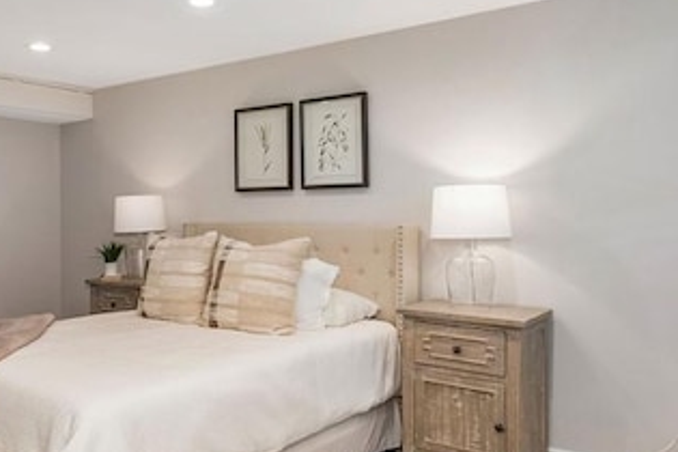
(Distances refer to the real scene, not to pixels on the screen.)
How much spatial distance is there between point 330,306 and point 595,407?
1.30 meters

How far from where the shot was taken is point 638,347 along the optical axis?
3072 millimetres

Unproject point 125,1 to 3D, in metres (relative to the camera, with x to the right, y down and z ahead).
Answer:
(-1.02, -1.06, 3.03)

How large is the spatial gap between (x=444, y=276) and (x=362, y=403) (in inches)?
33.4

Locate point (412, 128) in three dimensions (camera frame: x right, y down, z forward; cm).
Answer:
(37, -52, 365)

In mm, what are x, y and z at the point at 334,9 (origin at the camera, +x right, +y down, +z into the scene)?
(-39, -1061, 3297)

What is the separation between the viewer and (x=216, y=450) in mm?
2203

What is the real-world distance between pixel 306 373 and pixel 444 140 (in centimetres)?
150

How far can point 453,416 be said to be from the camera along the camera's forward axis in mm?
3054

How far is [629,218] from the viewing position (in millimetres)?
3089

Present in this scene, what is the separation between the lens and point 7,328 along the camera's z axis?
2767 mm

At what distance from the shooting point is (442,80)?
3.55 metres

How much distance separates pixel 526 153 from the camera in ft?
10.9

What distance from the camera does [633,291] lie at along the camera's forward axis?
3.08 meters

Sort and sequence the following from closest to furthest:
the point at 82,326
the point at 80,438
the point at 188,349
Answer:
1. the point at 80,438
2. the point at 188,349
3. the point at 82,326

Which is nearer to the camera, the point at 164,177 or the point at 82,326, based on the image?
the point at 82,326

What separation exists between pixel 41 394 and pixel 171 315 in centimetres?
145

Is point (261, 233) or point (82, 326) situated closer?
point (82, 326)

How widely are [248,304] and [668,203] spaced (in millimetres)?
1909

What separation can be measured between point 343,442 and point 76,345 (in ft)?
4.24

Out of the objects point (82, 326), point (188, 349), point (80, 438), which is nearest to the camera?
point (80, 438)

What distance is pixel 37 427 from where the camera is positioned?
1967mm

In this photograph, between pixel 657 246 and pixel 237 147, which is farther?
pixel 237 147
